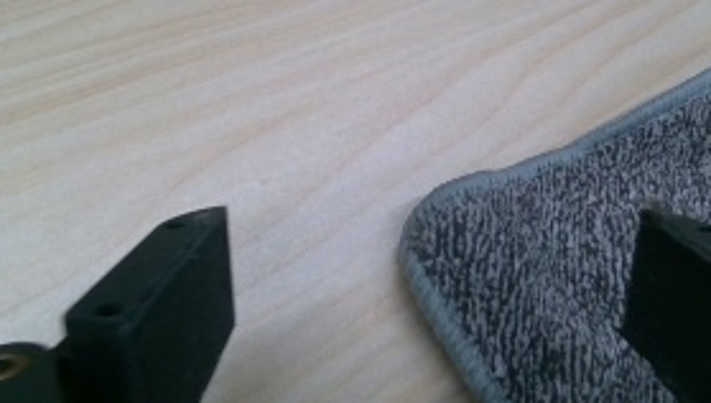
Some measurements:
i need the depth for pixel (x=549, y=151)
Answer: 0.148 m.
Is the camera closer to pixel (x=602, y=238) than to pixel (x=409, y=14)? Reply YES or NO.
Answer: YES.
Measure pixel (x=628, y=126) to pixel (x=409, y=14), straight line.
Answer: 0.072 m.
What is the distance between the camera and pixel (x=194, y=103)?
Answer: 0.146 m.
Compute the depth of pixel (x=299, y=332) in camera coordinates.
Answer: 0.119 m.
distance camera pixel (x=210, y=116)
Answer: 0.144 m.
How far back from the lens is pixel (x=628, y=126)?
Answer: 0.152 m.
